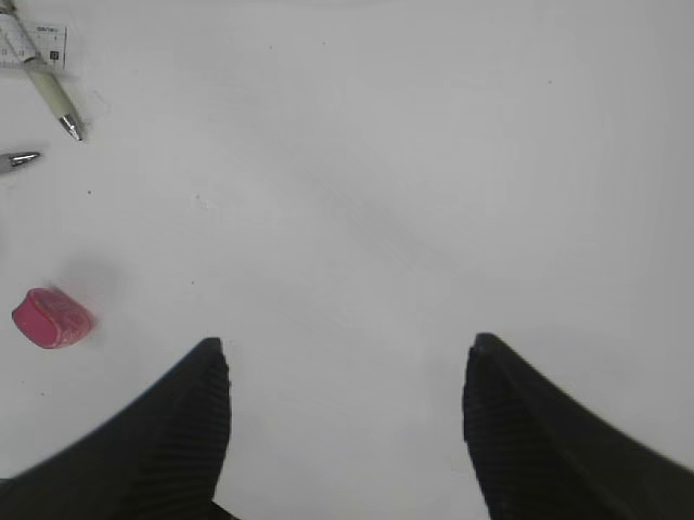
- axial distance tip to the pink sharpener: 16.8 cm
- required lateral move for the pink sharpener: Left
